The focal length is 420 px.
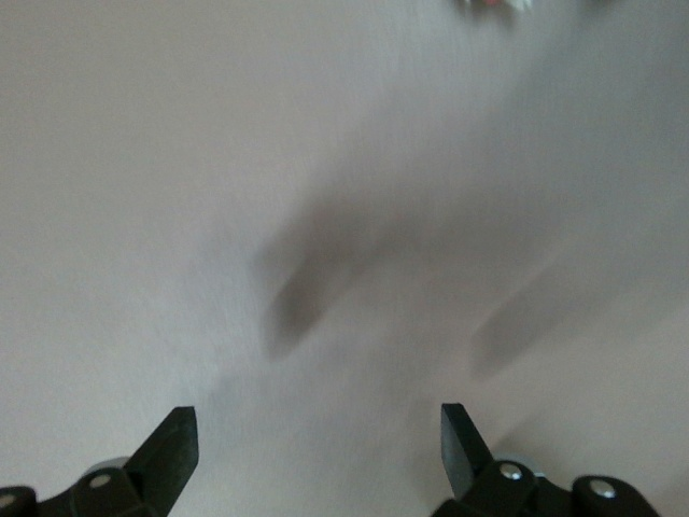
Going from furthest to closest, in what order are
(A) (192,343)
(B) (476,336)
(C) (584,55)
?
(A) (192,343)
(B) (476,336)
(C) (584,55)

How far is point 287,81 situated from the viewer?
0.151 meters

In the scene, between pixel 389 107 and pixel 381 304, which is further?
pixel 381 304

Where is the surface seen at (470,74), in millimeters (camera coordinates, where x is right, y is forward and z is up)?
(42, 141, 63)

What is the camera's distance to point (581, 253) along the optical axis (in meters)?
0.153

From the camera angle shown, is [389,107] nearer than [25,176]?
Yes

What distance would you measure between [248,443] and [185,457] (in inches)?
2.66

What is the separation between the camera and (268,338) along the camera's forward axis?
18.2cm

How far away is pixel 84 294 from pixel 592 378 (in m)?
0.223

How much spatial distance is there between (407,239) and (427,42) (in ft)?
0.227

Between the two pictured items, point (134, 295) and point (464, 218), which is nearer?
point (464, 218)

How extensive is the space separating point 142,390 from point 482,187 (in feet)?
0.591

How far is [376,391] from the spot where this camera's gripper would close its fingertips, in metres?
0.030

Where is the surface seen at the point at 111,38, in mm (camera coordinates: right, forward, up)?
(-89, 155, 83)

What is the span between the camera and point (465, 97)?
144mm

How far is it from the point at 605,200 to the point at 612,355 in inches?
2.45

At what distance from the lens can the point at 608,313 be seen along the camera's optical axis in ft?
0.519

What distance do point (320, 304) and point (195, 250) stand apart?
57 mm

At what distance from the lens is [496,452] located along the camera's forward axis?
0.598 ft

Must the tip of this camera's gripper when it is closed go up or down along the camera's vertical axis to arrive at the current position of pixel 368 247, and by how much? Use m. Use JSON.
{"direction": "up", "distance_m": 0.065}

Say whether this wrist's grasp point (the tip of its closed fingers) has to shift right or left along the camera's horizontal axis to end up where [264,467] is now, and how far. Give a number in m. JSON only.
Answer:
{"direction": "left", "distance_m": 0.030}

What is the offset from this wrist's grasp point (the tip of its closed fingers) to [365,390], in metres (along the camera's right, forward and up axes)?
(0.019, 0.019, 0.003)

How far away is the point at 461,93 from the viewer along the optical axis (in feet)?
0.471

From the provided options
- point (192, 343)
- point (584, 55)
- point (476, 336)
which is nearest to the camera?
point (584, 55)

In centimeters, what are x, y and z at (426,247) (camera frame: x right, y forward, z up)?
(3.1, 16.1, 0.5)

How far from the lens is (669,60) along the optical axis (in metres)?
0.132

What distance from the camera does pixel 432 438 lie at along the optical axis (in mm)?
185
